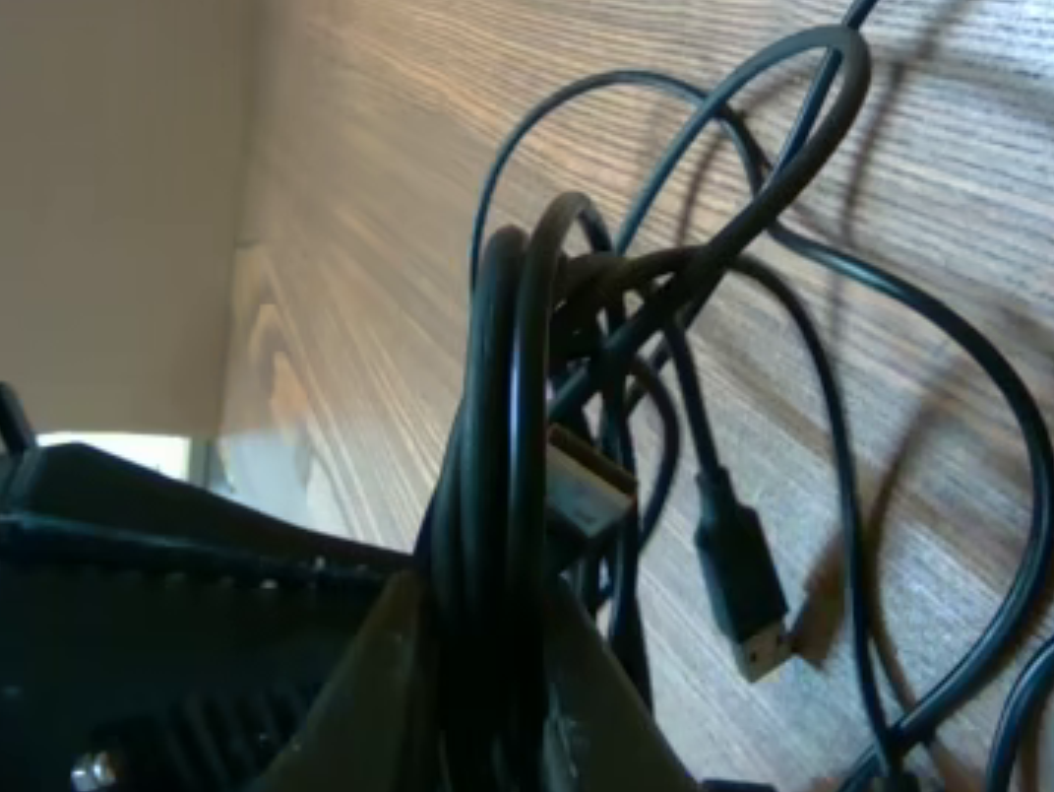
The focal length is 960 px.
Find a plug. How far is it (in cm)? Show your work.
Location: (727, 539)
Endpoints: (706, 470), (770, 673)
Apparent size = √((770 - 706)² + (673 - 470)²) = 213 px
Physical size ≈ 4.3 cm
Depth = focal length · physical size / apparent size = 960 · 4.3 / 213 = 19.4 cm
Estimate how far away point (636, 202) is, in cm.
25.2
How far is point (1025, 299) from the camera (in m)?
0.153
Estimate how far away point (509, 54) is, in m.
0.338
